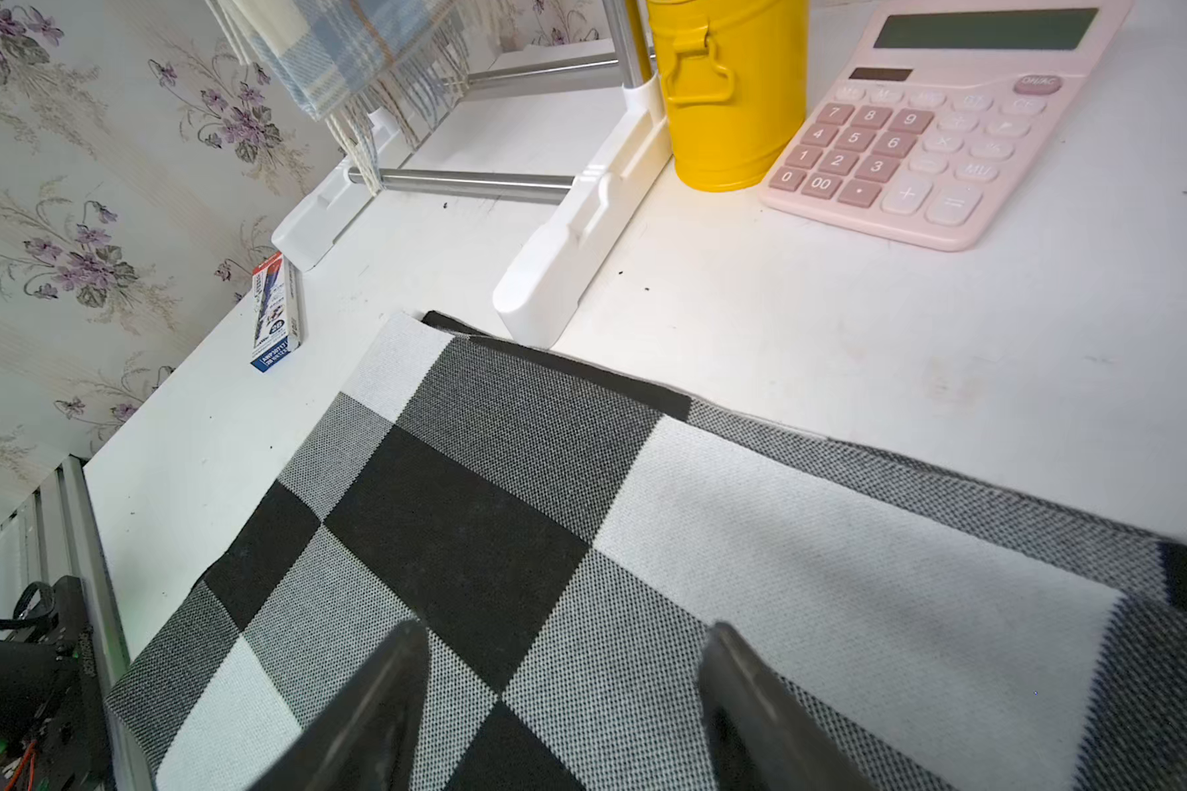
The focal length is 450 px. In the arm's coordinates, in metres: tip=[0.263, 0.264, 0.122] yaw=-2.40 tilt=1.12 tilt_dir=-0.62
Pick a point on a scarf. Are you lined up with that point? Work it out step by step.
Scarf: at (534, 533)
Going straight down, the gripper lands at: (663, 686)
Gap right in the image ≈ -0.059 m
Gap up in the image ≈ 0.065 m
Image right, in the arm's axes = (cos(yaw), sin(yaw)) = (cos(-2.40), sin(-2.40)) = (-0.737, -0.675)
Image up, in the arm's axes = (-sin(yaw), cos(yaw)) = (0.675, -0.737)
Move = gap right · image right + gap up · image up = -0.059 · (-0.737, -0.675) + 0.065 · (0.675, -0.737) = (0.087, -0.008) m
Target = tip + move = (0.263, 0.264) + (0.087, -0.008) = (0.350, 0.256) m
Distance to move = √(0.087² + (-0.008)²) = 0.087 m
Lined up (within 0.02 m)? 0.087 ≥ 0.02, so no
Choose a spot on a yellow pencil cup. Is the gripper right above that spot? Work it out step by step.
Yellow pencil cup: at (733, 98)
Going straight down, the gripper lands at: (663, 686)
Gap right in the image ≈ 0.088 m
Gap up in the image ≈ 0.274 m
Image right, in the arm's axes = (cos(yaw), sin(yaw)) = (cos(-2.40), sin(-2.40)) = (-0.737, -0.675)
Image up, in the arm's axes = (-sin(yaw), cos(yaw)) = (0.675, -0.737)
Move = gap right · image right + gap up · image up = 0.088 · (-0.737, -0.675) + 0.274 · (0.675, -0.737) = (0.120, -0.261) m
Target = tip + move = (0.263, 0.264) + (0.120, -0.261) = (0.383, 0.003) m
Distance to move = √(0.120² + (-0.261)²) = 0.287 m
Lined up (within 0.02 m)? 0.287 ≥ 0.02, so no
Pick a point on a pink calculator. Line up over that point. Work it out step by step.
Pink calculator: at (933, 133)
Going straight down, the gripper lands at: (663, 686)
Gap right in the image ≈ 0.183 m
Gap up in the image ≈ 0.239 m
Image right, in the arm's axes = (cos(yaw), sin(yaw)) = (cos(-2.40), sin(-2.40)) = (-0.737, -0.675)
Image up, in the arm's axes = (-sin(yaw), cos(yaw)) = (0.675, -0.737)
Move = gap right · image right + gap up · image up = 0.183 · (-0.737, -0.675) + 0.239 · (0.675, -0.737) = (0.026, -0.300) m
Target = tip + move = (0.263, 0.264) + (0.026, -0.300) = (0.289, -0.036) m
Distance to move = √(0.026² + (-0.300)²) = 0.301 m
Lined up before moving (within 0.02 m)? 0.301 ≥ 0.02, so no
